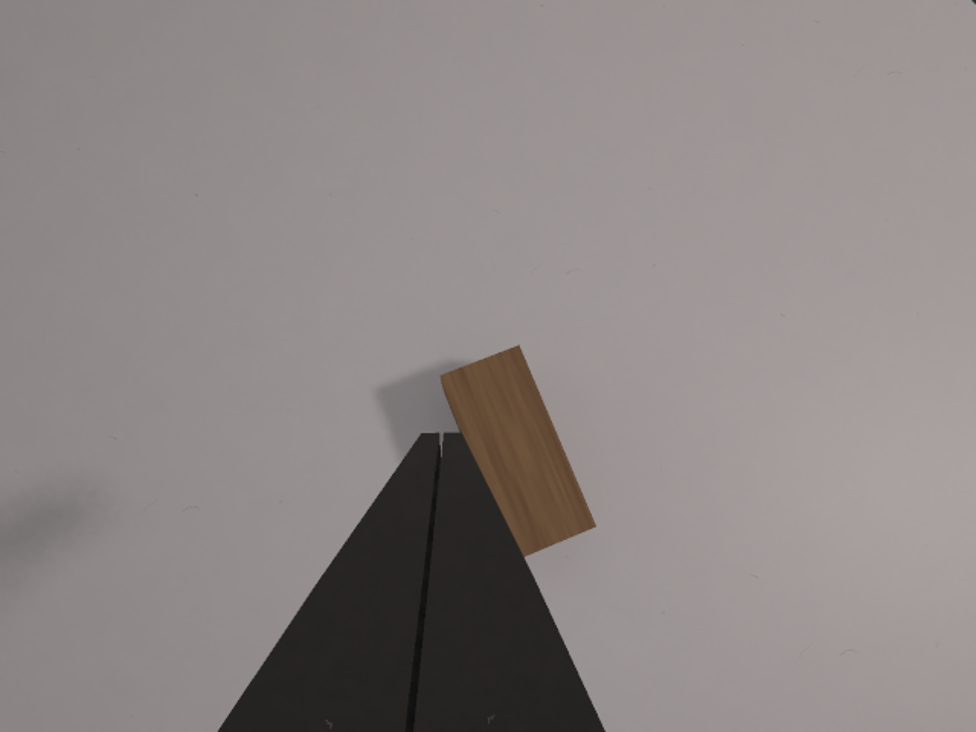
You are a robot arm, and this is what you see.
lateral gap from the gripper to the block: 0.027 metres right.
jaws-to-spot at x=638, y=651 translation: 0.081 metres right / 0.142 metres down / 0.098 metres forward.
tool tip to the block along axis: 0.111 metres.
